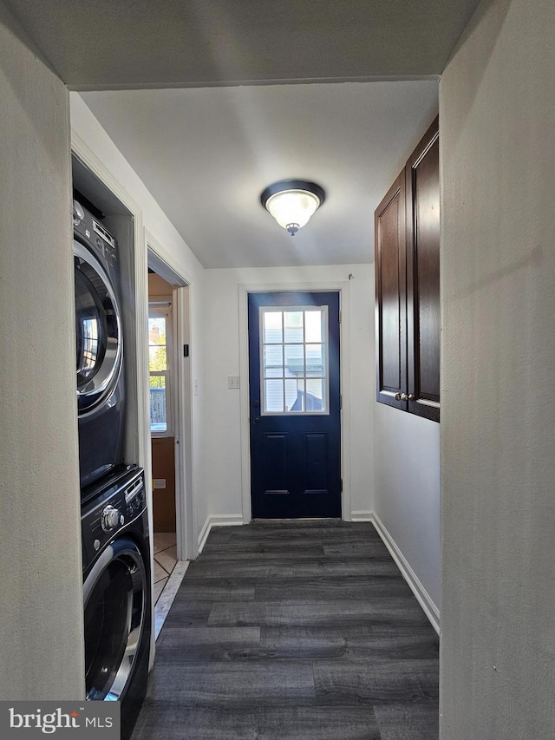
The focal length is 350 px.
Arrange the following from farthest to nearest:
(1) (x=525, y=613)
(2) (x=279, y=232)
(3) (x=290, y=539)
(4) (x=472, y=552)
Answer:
(3) (x=290, y=539) > (2) (x=279, y=232) > (4) (x=472, y=552) > (1) (x=525, y=613)

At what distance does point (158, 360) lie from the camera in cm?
298

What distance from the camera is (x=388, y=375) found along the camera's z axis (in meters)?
1.41

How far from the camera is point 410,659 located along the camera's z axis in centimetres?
159

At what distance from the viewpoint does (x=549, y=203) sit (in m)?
0.42

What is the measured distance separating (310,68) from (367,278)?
2.40 metres

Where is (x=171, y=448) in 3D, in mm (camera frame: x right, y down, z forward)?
(-877, 644, 2861)

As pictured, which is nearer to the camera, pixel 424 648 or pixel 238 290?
pixel 424 648

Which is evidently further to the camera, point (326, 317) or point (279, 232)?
point (326, 317)

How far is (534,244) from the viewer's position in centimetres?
44

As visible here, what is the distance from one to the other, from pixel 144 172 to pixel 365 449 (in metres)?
2.53

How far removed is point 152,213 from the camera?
1681 millimetres

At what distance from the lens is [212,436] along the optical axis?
2.94 m

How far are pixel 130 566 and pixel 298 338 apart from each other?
211cm

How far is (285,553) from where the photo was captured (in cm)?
248

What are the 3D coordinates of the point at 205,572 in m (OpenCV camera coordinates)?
(-0.48, 1.33, 2.28)

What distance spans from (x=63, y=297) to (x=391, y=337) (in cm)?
111

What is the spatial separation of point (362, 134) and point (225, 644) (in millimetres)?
2293

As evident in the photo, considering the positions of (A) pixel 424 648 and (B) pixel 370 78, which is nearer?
(B) pixel 370 78

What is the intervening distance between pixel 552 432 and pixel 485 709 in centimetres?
48

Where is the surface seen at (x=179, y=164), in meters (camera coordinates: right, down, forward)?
(-0.40, -0.83, 1.40)

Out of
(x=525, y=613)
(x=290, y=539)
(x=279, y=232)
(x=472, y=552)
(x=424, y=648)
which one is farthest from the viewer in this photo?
(x=290, y=539)

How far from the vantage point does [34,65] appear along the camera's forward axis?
0.58 m
